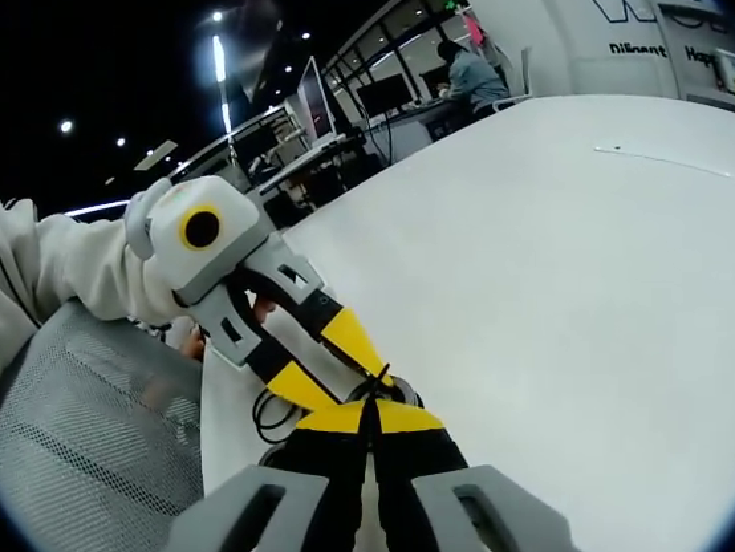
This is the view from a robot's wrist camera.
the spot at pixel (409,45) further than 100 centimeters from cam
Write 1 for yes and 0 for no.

1

